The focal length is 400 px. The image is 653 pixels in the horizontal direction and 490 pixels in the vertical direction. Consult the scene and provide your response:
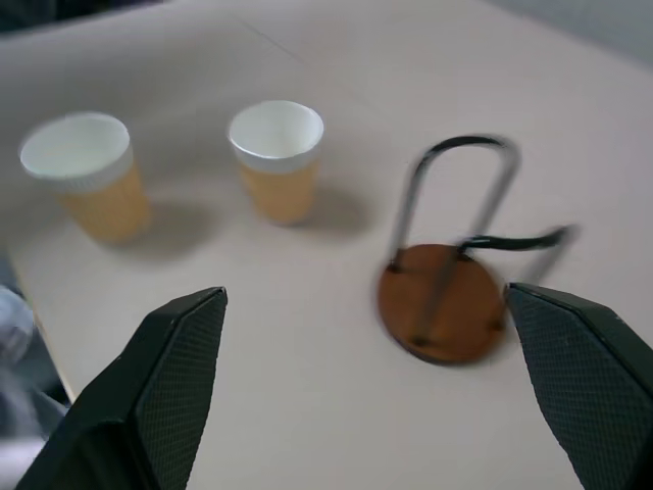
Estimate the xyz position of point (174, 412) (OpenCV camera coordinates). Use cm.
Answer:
(-2.5, 2.9, 6.9)

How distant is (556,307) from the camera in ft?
0.267

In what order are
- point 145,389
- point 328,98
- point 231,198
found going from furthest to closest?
point 328,98, point 231,198, point 145,389

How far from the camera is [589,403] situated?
0.072 metres

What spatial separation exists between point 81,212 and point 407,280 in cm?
26.2

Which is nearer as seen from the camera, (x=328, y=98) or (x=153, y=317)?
(x=153, y=317)

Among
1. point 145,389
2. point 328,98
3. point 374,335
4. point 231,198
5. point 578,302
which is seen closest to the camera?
point 145,389

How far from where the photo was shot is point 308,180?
0.330m

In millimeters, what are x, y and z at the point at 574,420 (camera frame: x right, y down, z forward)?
(49, 33, 76)

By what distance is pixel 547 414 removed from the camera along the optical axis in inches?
3.41

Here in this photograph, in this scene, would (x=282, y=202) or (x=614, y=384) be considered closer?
(x=614, y=384)

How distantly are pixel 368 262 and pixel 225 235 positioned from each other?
0.400ft

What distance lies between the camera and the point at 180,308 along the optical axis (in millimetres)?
80

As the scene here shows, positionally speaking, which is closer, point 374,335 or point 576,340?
point 576,340

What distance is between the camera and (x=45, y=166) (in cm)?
30.1

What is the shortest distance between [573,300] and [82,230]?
36.8 centimetres

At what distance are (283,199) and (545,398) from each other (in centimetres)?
27.3

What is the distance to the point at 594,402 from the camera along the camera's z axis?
7.1 centimetres

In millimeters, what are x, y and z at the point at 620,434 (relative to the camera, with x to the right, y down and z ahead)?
(49, 30, 65)

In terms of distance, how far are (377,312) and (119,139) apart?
242 millimetres

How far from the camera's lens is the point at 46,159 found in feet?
0.991

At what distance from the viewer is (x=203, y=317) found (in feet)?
0.281

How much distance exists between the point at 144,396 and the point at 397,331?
0.246 m
